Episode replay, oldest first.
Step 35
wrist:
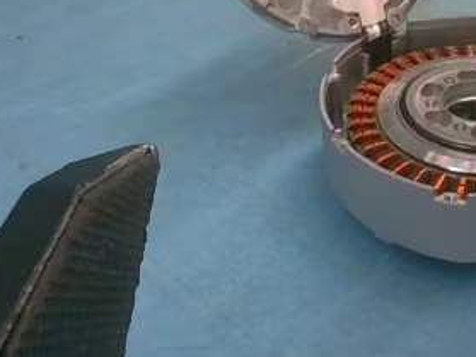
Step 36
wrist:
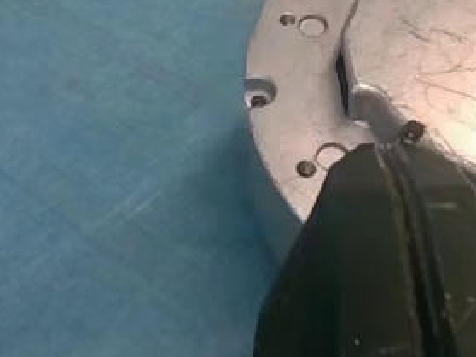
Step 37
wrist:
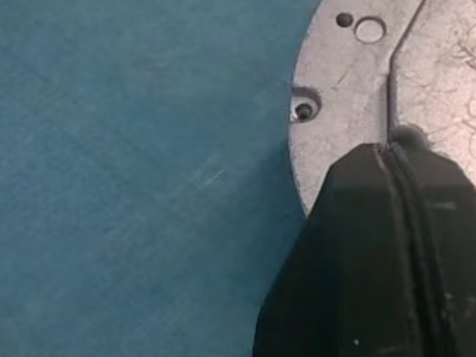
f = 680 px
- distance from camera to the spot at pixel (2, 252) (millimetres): 128
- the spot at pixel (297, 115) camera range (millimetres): 112
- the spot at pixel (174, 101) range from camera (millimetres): 152
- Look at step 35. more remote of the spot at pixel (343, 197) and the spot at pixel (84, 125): spot at pixel (84, 125)
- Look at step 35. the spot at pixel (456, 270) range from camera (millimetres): 179
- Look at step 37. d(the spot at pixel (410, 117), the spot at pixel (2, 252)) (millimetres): 77
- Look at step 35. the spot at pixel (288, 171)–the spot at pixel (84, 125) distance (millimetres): 83
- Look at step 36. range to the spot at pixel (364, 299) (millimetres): 63
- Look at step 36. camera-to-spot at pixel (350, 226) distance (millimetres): 72
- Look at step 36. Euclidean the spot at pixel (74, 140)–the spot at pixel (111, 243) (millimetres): 27
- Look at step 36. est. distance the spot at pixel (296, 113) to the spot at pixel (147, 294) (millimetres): 42
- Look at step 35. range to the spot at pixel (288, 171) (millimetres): 219
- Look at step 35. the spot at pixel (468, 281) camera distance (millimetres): 175
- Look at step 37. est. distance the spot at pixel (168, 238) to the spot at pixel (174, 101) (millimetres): 36
